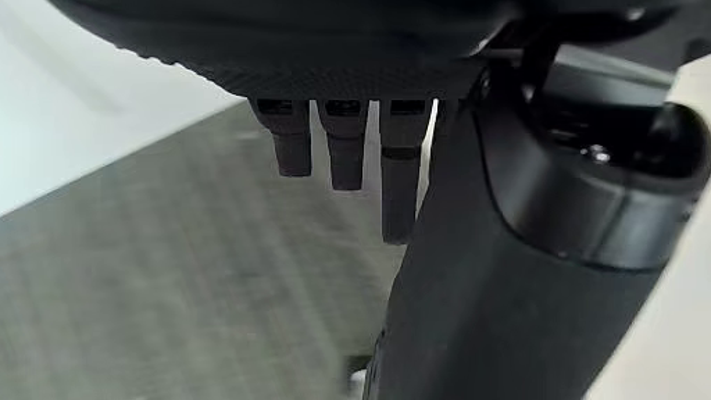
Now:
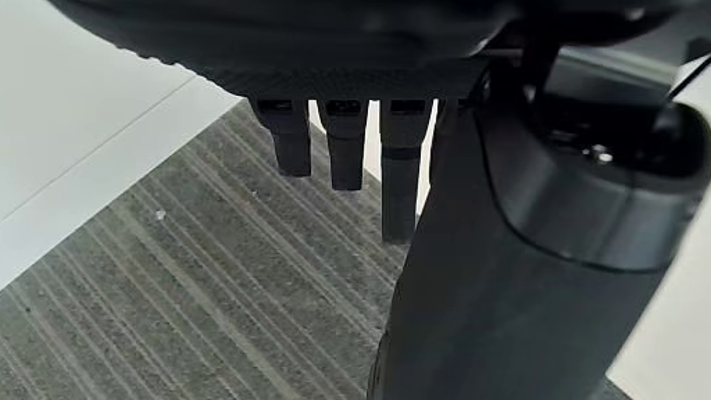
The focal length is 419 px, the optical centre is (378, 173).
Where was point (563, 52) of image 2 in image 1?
on the gripper
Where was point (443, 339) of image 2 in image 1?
on the gripper
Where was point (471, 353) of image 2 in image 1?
on the gripper
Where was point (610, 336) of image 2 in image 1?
on the gripper
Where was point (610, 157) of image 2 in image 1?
on the gripper
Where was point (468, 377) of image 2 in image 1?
on the gripper
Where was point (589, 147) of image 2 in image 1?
on the gripper
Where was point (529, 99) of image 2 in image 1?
on the gripper
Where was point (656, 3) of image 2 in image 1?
on the gripper
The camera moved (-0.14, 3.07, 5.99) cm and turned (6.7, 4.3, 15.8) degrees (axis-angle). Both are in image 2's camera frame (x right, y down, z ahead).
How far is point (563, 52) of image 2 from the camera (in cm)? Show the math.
In image 1: it moves with the camera, so can't triangulate
Depth ≈ 5.6 cm
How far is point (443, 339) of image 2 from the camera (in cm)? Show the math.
In image 1: it moves with the camera, so can't triangulate
Depth ≈ 6.5 cm
